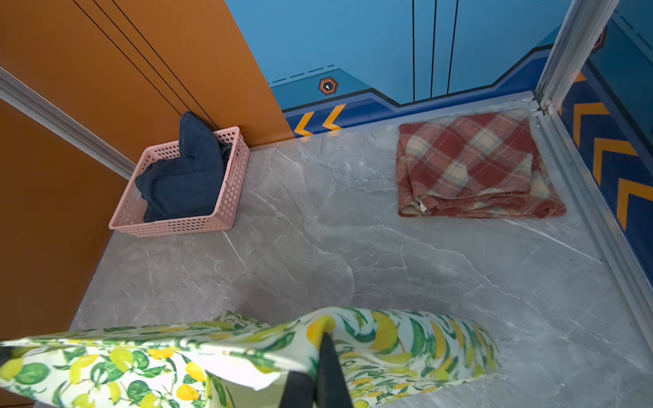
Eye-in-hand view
Tell me how far it is between the surface at (466, 159) and the plaid skirt located at (472, 165). A rough figure will do.
15mm.
What's the length of the vector from the pink perforated basket located at (180, 226) to the dark blue denim skirt located at (184, 172)? A rough figure will do.
154mm.
How far from the surface at (423, 225) is the surface at (582, 96)? A rough figure will do.
372mm.
The surface at (171, 268): more than 400mm from the lens or not?
Yes.
The surface at (70, 261) from the surface at (171, 268), distance? A rough figure will do.
316mm.
As seen in the photo, which lies farther from the camera: the surface at (131, 357) or the dark blue denim skirt located at (184, 172)?
The dark blue denim skirt located at (184, 172).
How far is the surface at (131, 357) away from the surface at (163, 318)? A rough figure will do.
439mm.
What's the distance to the pink perforated basket located at (180, 226) from the camera position? A rough figure will do.
615mm.
